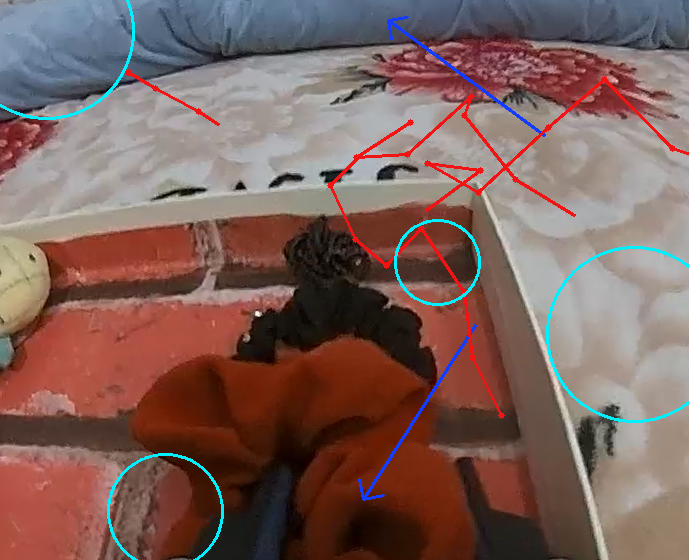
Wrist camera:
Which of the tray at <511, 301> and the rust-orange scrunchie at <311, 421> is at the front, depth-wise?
The rust-orange scrunchie
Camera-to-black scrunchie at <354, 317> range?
174 millimetres
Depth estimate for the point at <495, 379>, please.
171 millimetres
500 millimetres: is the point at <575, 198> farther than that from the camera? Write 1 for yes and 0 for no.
0
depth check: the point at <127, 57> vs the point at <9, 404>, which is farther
The point at <127, 57>
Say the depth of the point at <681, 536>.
115 millimetres
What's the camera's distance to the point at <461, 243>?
231 millimetres
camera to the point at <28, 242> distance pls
219 millimetres
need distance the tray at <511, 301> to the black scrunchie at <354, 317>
51 millimetres
